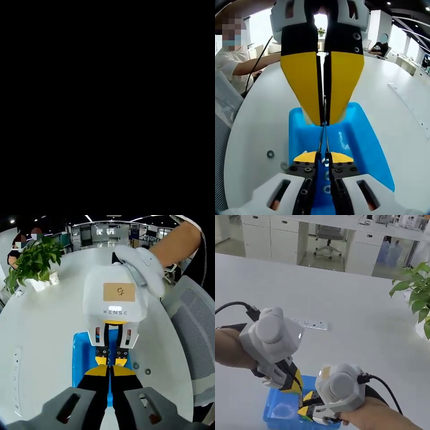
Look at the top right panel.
Operator: Compare the spot at pixel (340, 166) with the container at (370, 150): which one is closer to the camera?
Robot: The spot at pixel (340, 166)
Operator: Measure the straight-line distance from the container at (370, 150) to the spot at pixel (266, 81). Round it.
Robot: Roughly 39 centimeters
Operator: what depth is the spot at pixel (378, 129) at
Round it.
Robot: Roughly 18 centimeters
Operator: Determine whether the spot at pixel (286, 89) is located at a distance greater than 20 centimeters from the camera.
Robot: Yes
